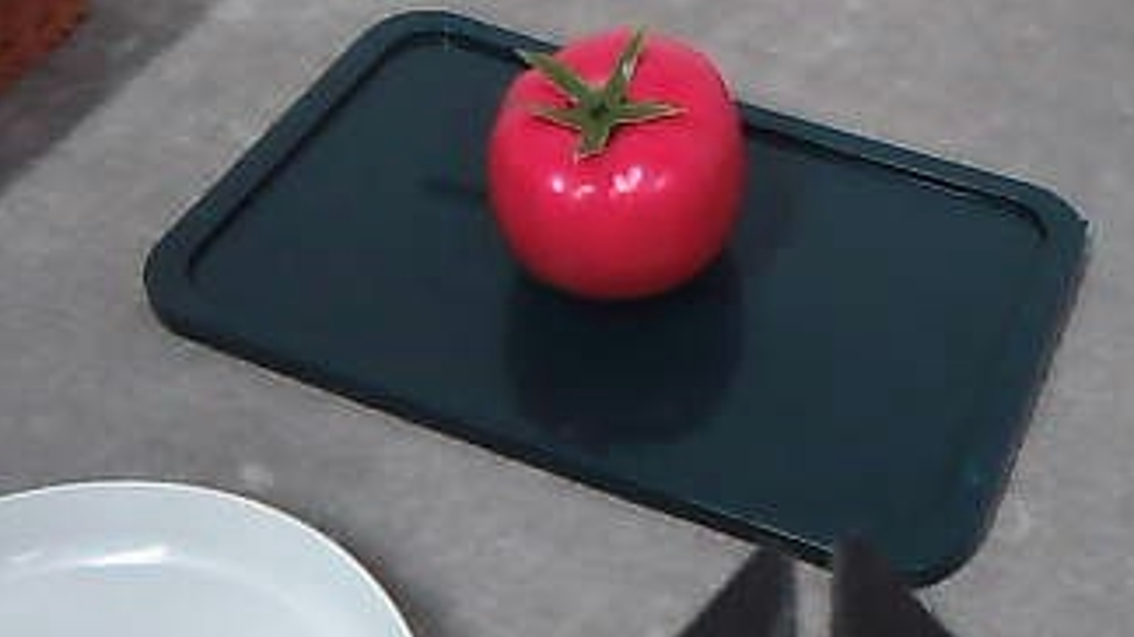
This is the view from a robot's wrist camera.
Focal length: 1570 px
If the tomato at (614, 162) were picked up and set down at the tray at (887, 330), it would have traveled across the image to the right.
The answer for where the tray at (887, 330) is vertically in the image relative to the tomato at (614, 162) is down.
